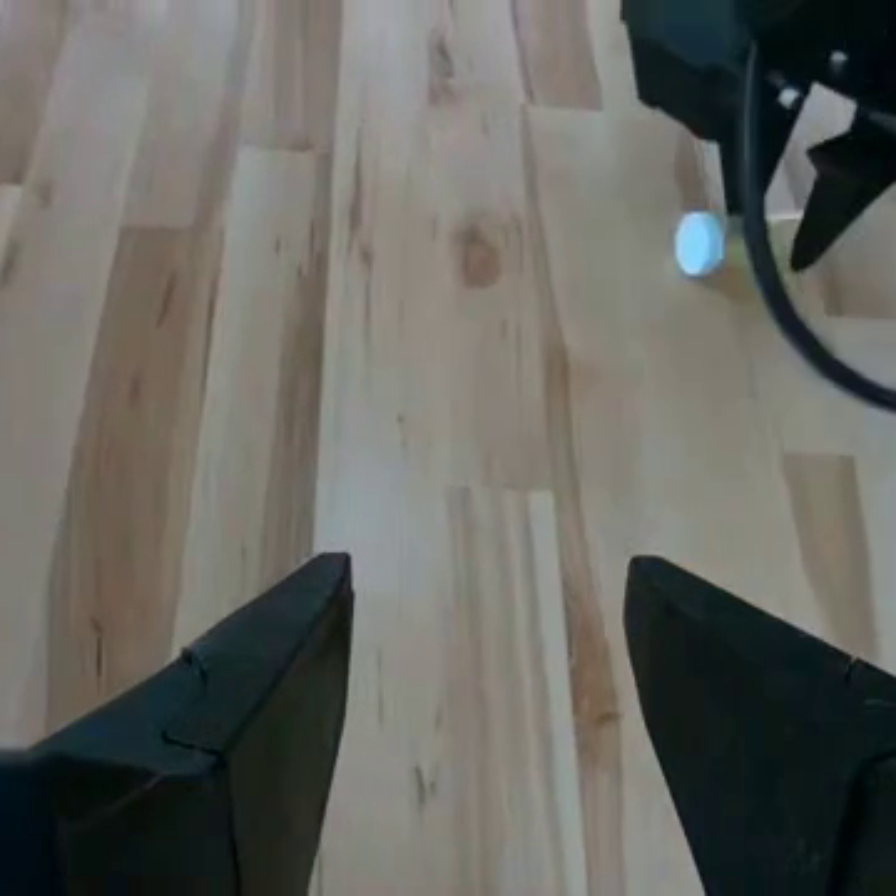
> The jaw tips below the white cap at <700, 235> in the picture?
Yes.
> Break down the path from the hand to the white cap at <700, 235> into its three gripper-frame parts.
I'd say 4.2 inches right, 1.0 inches up and 10.4 inches forward.
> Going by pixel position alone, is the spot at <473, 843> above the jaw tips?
No.
